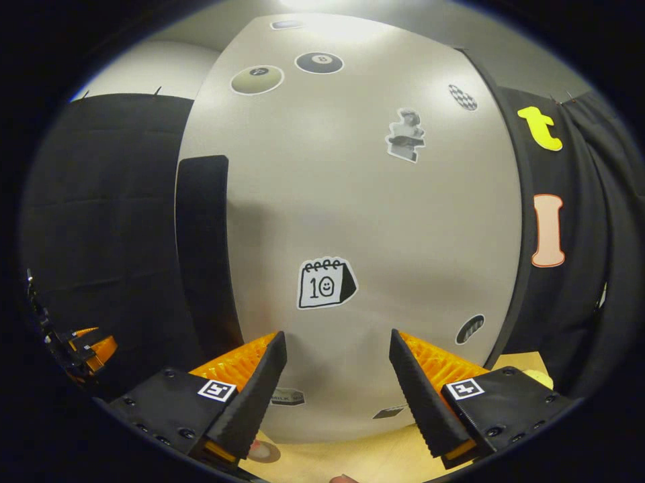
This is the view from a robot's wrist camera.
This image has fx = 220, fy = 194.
Query: Any idea how far the cabinet door near (349,222) is from the little calendar near (325,284)? [centimetres]
Result: approx. 5.5 centimetres
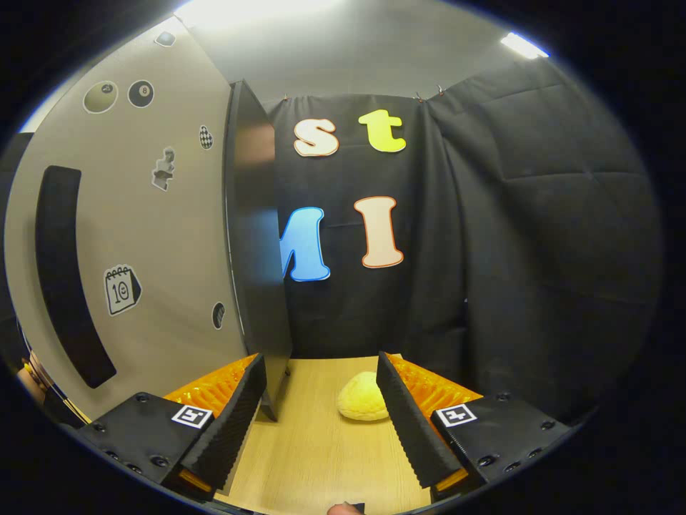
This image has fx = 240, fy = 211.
Query: Any idea how far pixel (375,337) is from the open cabinet door near (251,237)? [centimetres]
Result: approx. 65.9 centimetres
